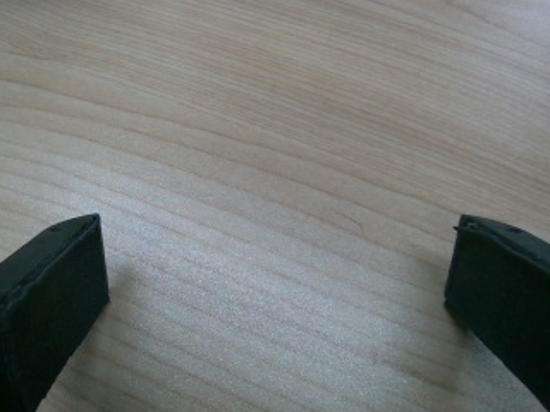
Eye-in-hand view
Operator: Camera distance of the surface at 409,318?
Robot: 0.098 metres
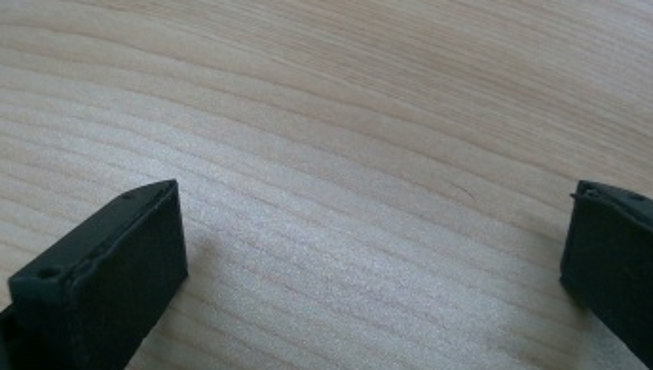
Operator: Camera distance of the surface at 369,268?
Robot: 0.098 metres
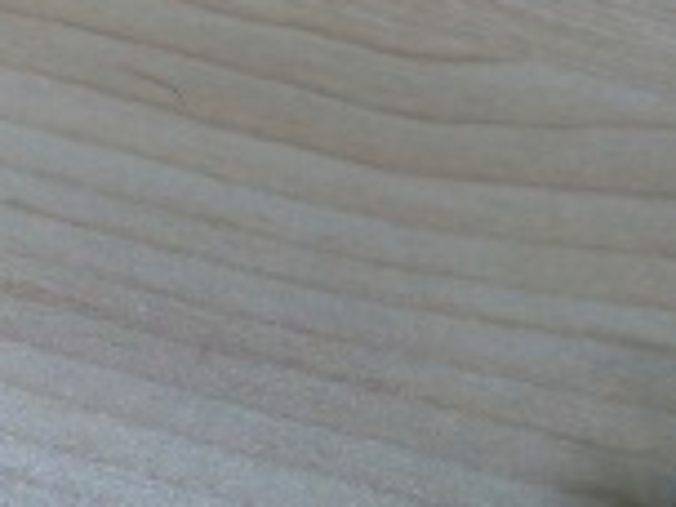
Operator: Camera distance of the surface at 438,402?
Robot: 0.109 metres
